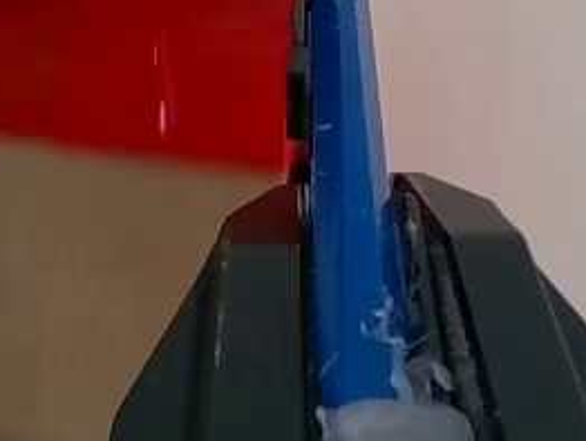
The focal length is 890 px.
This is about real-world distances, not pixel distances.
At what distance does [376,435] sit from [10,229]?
84 millimetres

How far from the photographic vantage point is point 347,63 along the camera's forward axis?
0.092 meters

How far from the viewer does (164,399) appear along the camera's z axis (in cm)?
6.5

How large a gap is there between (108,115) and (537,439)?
91mm

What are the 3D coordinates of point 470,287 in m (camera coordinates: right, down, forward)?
(0.014, 0.005, 0.070)

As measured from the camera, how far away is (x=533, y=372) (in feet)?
0.211

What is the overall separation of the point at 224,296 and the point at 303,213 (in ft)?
0.047

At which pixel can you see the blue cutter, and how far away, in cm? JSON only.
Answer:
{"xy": [345, 160], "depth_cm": 8.0}

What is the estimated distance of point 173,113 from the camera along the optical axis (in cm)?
13.3

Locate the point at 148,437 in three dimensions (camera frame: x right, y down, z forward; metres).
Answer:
(-0.010, 0.015, 0.063)

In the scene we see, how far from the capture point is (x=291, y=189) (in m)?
0.087

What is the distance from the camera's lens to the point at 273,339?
0.067 metres

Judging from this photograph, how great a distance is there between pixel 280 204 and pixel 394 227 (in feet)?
0.038

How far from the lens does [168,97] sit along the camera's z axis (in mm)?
133

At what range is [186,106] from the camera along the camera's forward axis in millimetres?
133
